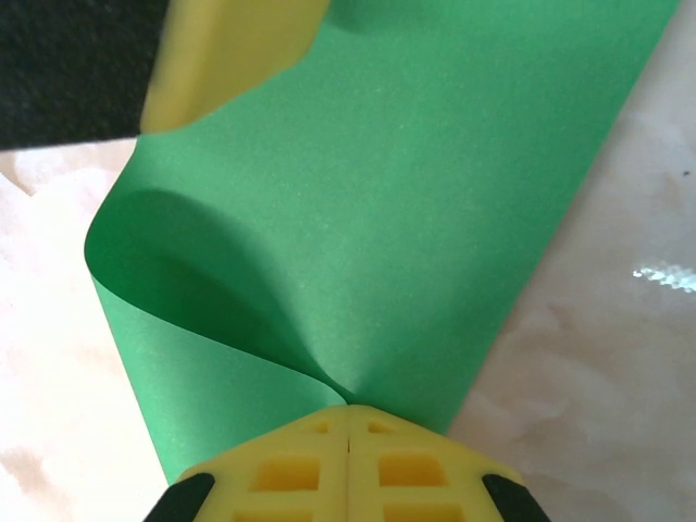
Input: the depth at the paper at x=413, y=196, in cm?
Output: That's 8.1 centimetres.
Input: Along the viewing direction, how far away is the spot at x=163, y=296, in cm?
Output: It's about 10.8 centimetres away.
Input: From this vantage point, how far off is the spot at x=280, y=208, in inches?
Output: The spot at x=280, y=208 sits about 3.6 inches away.
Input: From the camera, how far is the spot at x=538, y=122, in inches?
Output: Looks like 2.8 inches.
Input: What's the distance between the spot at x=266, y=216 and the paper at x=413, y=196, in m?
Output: They're about 0.032 metres apart.
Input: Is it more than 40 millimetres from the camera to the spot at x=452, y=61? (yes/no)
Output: Yes.
